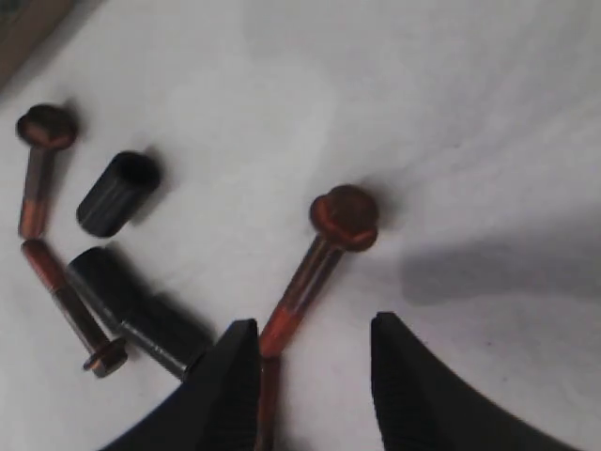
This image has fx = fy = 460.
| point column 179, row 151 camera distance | 151mm |
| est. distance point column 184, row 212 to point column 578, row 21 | 123mm |
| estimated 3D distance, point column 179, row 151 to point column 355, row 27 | 71mm |
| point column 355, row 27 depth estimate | 112mm |
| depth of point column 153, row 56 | 142mm |
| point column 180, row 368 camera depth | 170mm |
